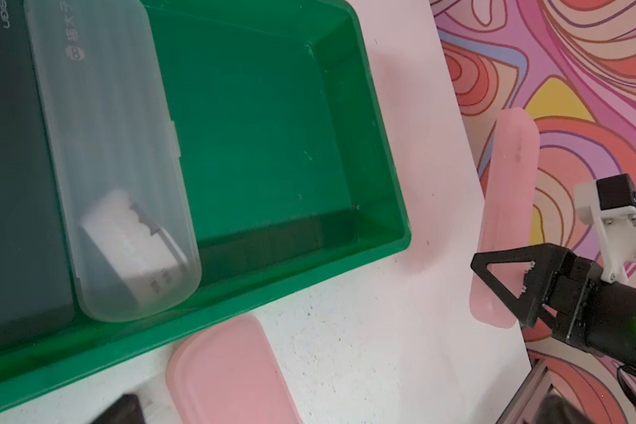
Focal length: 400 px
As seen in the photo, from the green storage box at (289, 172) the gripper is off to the right.
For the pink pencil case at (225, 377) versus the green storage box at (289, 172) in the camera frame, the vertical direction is down.
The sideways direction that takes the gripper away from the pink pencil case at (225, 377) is right.
